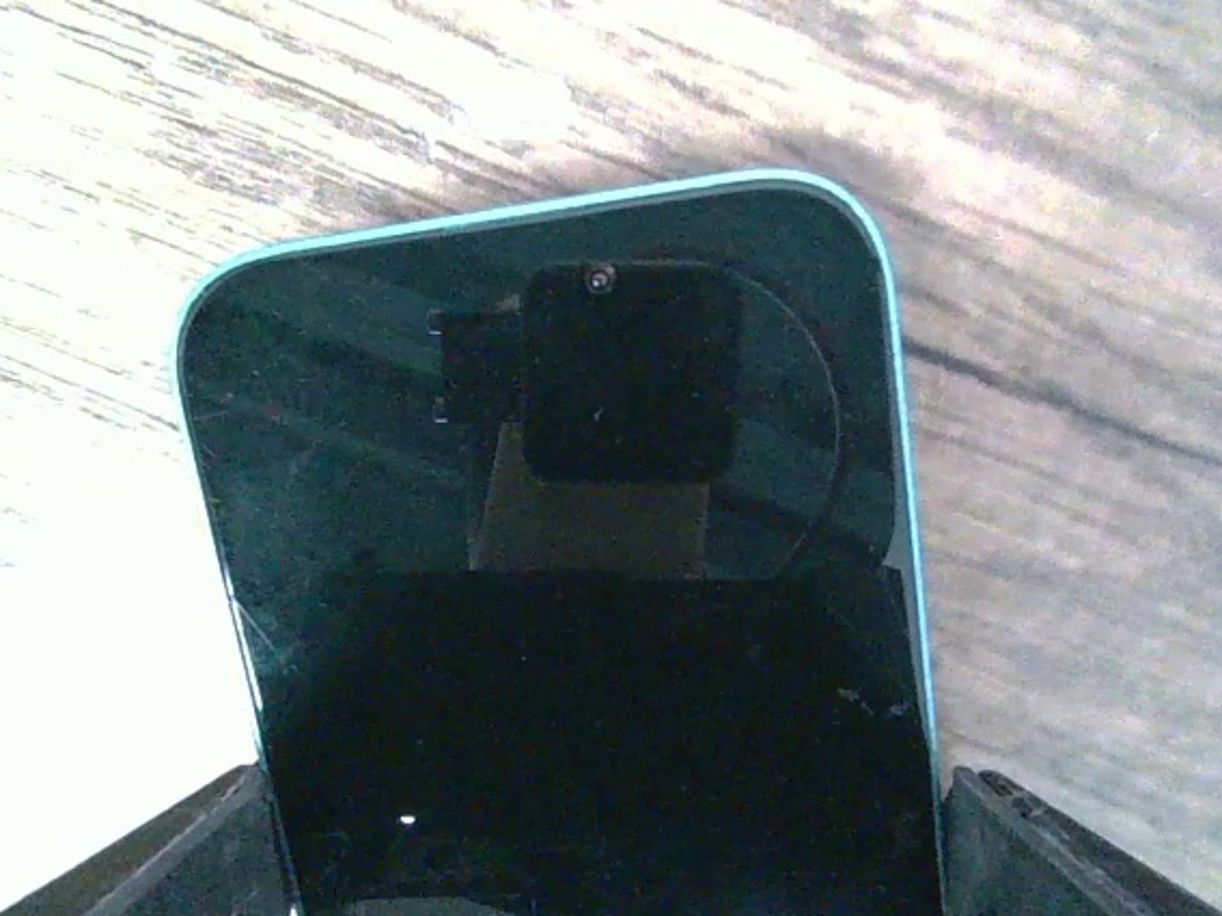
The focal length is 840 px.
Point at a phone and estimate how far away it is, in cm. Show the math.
Pixel: (595, 792)
Edges: (248, 663), (922, 594)
Apparent size = √((922 - 248)² + (663 - 594)²) = 678 px
Real size ≈ 7.1 cm
Depth = focal length × real size / apparent size = 840 × 7.1 / 678 = 8.8 cm
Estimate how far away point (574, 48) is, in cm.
8.8
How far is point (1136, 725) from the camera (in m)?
0.10
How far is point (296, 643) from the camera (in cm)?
8.8
